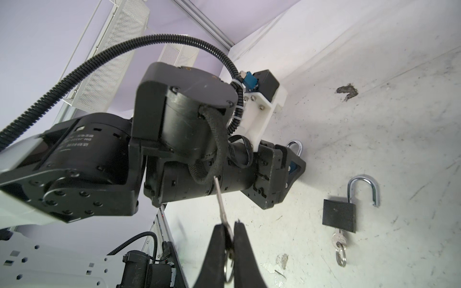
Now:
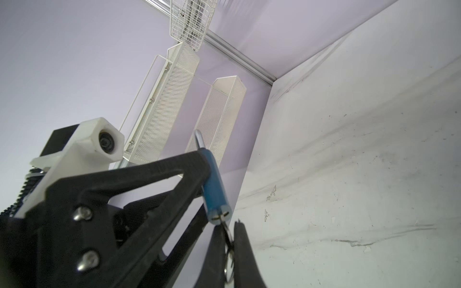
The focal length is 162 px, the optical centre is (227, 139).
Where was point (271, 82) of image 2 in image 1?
[229, 47]
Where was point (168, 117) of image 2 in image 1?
[116, 68]
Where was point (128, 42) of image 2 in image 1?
out of view
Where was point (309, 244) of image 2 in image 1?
hidden
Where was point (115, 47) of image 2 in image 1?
out of view
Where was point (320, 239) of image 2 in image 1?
hidden
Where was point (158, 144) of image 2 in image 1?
[106, 94]
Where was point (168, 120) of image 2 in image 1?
[115, 71]
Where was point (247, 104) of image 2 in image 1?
[204, 66]
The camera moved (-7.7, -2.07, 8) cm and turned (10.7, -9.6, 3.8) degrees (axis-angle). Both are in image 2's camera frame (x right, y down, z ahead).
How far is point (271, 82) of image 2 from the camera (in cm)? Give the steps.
In image 1: (229, 47)
Lens distortion: small, but non-square pixels can throw off triangulation
Estimated depth: about 71.1 cm
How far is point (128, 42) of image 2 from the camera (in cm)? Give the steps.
In image 1: out of view, so can't triangulate
Estimated depth: about 53.1 cm
